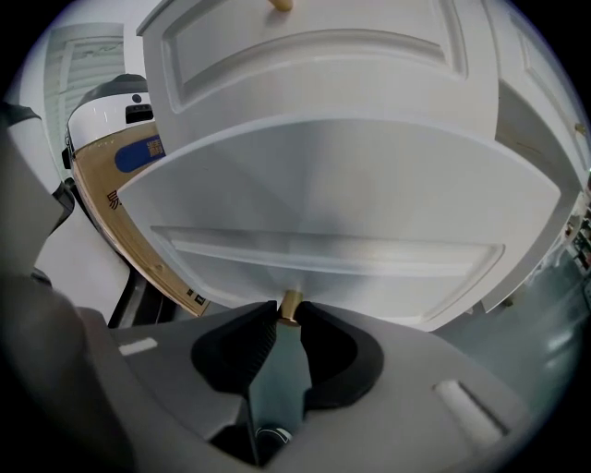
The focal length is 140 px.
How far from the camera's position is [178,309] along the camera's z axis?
0.482 m

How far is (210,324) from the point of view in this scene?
59 millimetres

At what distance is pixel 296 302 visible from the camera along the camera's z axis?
4.10 inches

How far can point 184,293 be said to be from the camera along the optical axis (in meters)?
0.402
